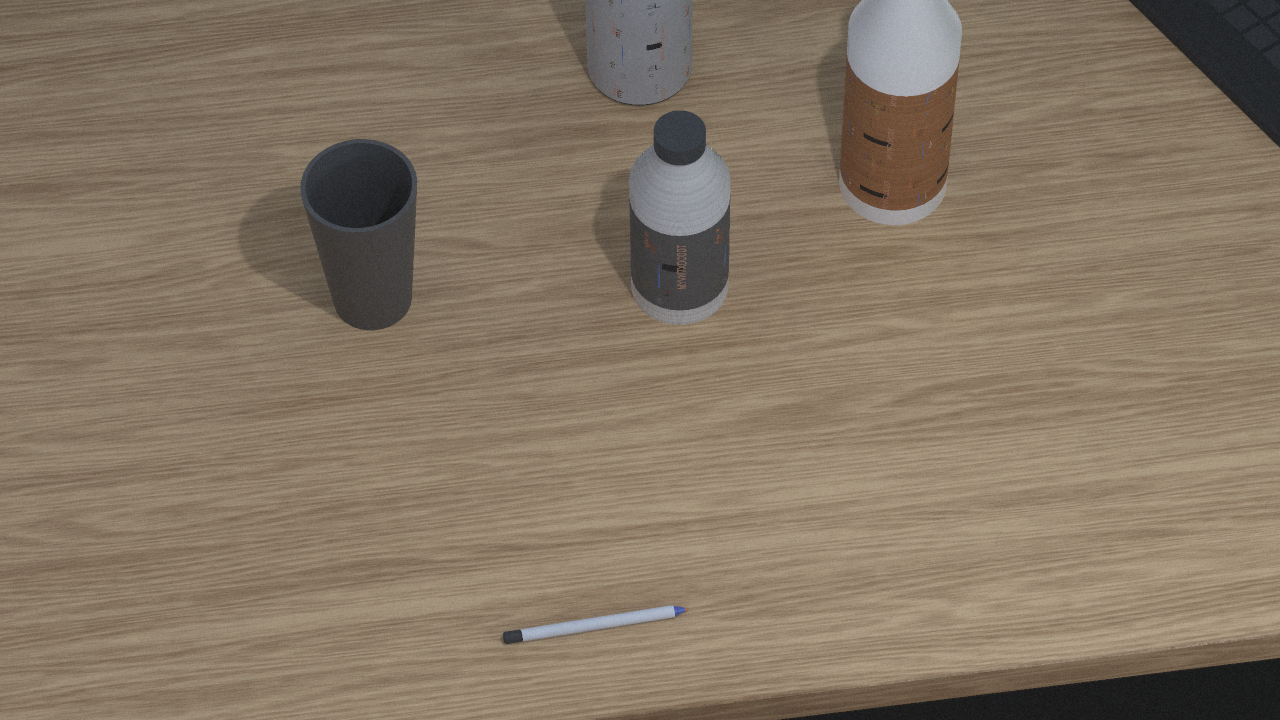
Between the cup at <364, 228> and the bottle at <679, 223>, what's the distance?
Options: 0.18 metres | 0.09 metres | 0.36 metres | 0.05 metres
0.18 metres
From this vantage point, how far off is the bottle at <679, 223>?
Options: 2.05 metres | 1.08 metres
2.05 metres
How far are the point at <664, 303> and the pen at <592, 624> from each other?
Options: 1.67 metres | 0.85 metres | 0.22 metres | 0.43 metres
0.22 metres
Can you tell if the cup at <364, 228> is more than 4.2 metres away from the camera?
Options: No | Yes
No
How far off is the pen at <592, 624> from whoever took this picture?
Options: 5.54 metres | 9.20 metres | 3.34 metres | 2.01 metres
2.01 metres
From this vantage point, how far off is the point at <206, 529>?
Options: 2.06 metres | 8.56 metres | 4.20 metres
2.06 metres
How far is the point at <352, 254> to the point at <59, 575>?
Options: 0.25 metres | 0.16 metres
0.25 metres
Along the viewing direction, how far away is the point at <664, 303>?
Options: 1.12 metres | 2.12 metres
2.12 metres
